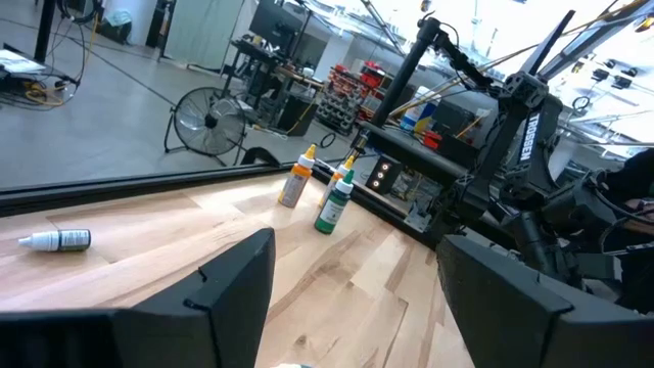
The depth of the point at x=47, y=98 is 2.32 metres.
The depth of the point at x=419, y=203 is 0.89 metres.
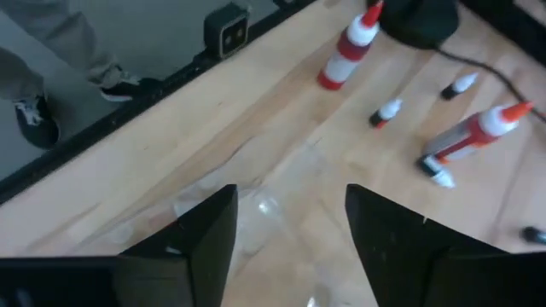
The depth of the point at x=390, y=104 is 0.32 metres.
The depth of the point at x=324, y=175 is 0.31 metres.
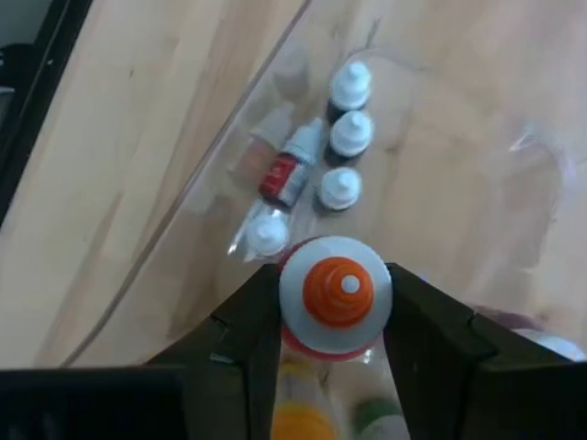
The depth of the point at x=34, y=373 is 0.04 metres.
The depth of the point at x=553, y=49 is 0.22 metres.
